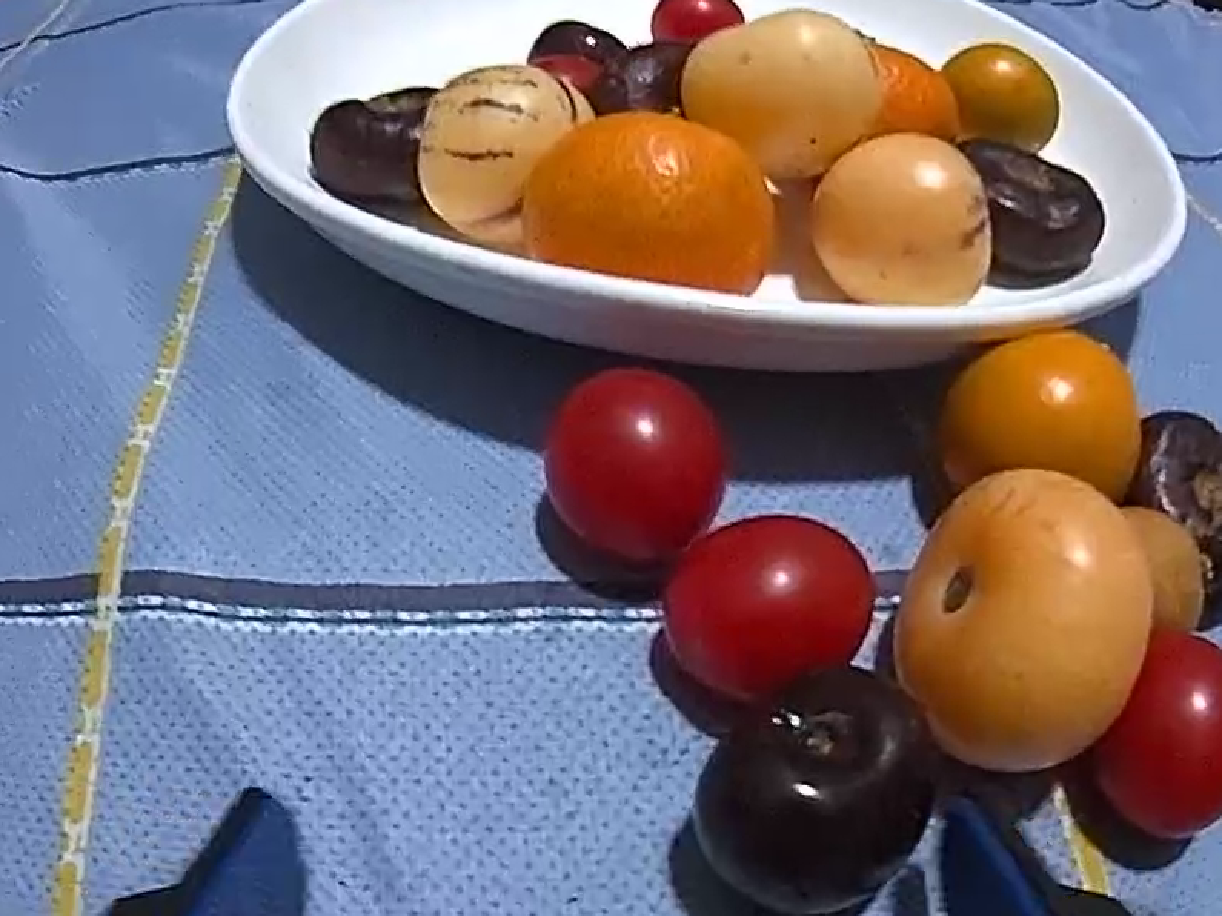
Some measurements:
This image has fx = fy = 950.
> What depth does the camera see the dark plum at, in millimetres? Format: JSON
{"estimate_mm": 107}
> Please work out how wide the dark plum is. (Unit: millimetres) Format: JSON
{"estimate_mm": 33}
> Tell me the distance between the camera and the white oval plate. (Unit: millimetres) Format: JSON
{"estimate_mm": 256}
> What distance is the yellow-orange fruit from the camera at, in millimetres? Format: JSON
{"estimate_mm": 118}
